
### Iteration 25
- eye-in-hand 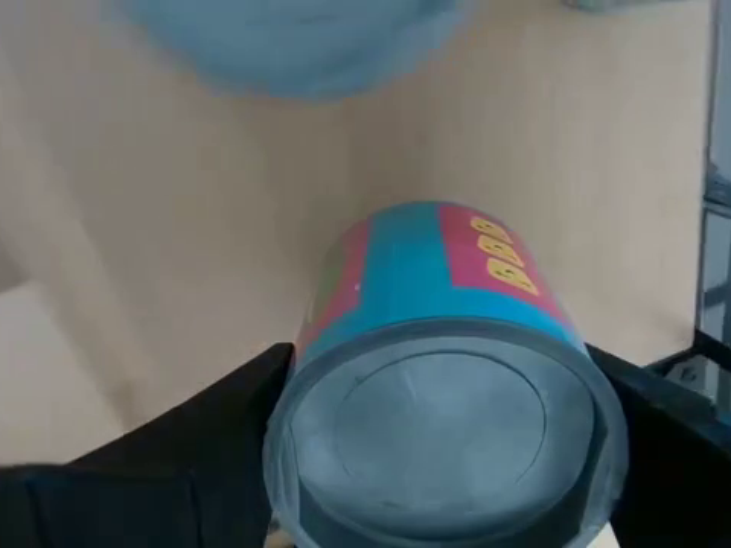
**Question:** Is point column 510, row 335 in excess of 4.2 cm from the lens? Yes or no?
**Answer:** Yes

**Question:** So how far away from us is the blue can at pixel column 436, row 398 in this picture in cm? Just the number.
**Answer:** 8.6

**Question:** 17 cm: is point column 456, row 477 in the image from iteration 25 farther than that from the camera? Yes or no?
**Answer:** No

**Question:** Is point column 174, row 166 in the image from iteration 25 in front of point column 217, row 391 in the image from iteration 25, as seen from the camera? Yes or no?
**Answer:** No


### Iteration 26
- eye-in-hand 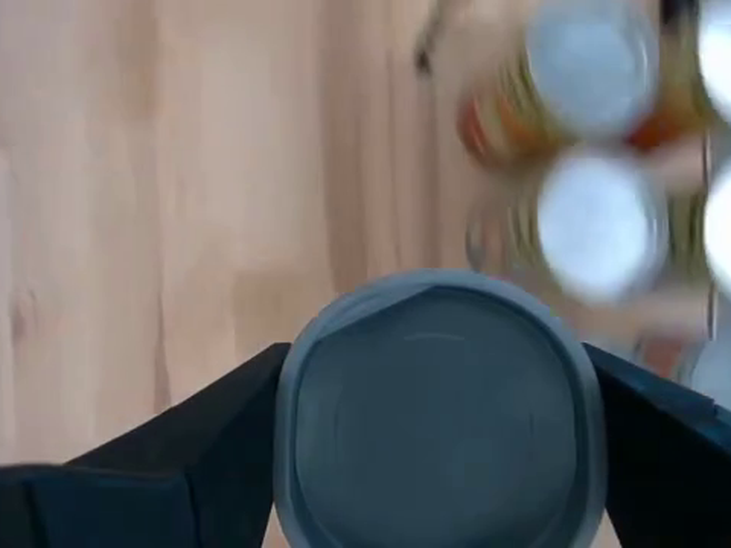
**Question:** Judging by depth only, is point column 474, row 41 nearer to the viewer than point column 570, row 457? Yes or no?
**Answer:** No

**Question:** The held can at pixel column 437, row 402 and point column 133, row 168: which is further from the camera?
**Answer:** point column 133, row 168

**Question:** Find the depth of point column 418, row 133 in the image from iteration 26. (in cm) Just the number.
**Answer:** 36.5


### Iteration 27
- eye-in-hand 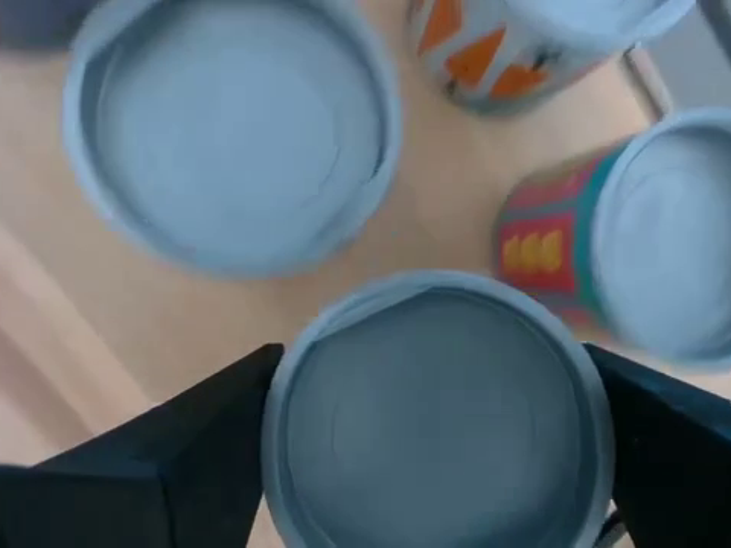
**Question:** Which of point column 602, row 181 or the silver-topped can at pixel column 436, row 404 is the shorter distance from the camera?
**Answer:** silver-topped can at pixel column 436, row 404

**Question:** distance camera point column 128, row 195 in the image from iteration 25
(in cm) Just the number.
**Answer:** 17.9

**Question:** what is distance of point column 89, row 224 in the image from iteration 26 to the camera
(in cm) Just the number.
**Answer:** 33.6


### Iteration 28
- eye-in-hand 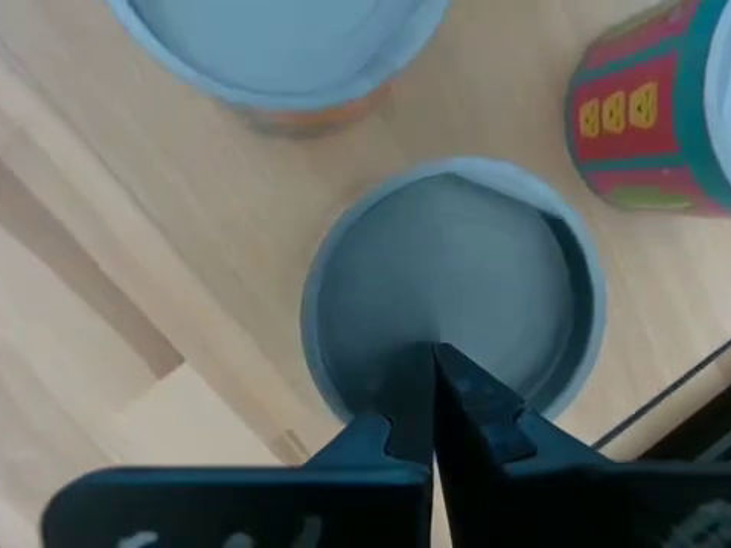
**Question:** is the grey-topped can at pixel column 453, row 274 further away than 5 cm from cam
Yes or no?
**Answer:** Yes

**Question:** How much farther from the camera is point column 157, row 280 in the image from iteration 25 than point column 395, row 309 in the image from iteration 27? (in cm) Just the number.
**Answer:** 9.8

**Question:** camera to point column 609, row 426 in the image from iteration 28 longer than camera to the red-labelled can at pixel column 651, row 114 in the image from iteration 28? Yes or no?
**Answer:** Yes

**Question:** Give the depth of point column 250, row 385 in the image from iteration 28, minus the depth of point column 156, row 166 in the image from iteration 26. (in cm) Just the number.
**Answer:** -13.4

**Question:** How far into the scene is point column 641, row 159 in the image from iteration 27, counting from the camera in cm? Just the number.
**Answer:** 11.6

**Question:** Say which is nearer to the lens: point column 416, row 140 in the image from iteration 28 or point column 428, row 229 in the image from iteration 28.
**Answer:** point column 428, row 229 in the image from iteration 28

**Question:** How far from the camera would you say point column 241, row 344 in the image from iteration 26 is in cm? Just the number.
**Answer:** 34.7

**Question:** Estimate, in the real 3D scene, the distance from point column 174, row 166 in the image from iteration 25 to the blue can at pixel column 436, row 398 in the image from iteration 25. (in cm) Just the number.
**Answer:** 13.4

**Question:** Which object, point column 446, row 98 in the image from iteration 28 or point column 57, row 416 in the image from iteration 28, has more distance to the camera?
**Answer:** point column 57, row 416 in the image from iteration 28

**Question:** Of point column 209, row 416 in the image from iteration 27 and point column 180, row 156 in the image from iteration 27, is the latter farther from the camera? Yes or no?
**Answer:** Yes

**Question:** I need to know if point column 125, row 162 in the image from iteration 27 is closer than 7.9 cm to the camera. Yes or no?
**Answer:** No

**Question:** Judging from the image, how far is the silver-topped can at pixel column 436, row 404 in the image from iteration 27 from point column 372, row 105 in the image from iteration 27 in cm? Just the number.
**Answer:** 6.5

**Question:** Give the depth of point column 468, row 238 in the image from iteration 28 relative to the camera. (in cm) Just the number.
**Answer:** 11.6

